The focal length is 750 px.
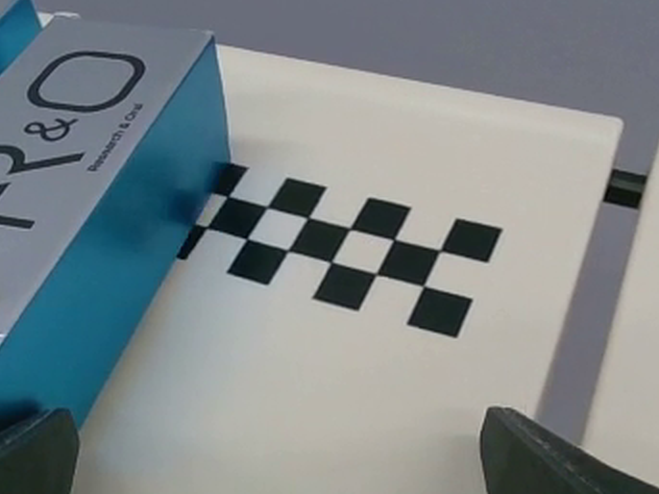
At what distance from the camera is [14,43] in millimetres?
208

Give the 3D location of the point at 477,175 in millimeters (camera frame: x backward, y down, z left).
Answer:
(-206, -19, -39)

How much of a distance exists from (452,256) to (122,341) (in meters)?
0.082

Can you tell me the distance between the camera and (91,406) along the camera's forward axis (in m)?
0.164

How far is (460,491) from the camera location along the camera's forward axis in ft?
0.476

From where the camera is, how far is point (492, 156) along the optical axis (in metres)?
0.210

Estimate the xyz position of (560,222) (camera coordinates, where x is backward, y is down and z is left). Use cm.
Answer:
(-19.3, -0.6, -5.8)

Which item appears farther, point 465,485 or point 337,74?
point 337,74

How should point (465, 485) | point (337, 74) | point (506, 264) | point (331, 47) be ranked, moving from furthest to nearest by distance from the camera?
point (331, 47)
point (337, 74)
point (506, 264)
point (465, 485)

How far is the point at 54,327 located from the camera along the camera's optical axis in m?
0.145

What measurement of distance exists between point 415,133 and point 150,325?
0.305ft

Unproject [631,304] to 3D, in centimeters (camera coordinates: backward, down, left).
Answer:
(-17.4, 1.3, -6.9)

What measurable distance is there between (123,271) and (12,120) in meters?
0.044

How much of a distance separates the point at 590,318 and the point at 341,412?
63 millimetres

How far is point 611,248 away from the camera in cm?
19.1

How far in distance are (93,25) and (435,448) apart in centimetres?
13.9

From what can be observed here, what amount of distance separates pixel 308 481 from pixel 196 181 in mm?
88

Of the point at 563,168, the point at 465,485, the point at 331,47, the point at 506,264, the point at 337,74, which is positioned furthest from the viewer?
the point at 331,47

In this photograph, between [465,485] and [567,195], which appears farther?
[567,195]

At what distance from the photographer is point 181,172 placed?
0.190m

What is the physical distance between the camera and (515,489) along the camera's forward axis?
0.118m

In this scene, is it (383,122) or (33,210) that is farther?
(383,122)

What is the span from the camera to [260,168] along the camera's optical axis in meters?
0.216
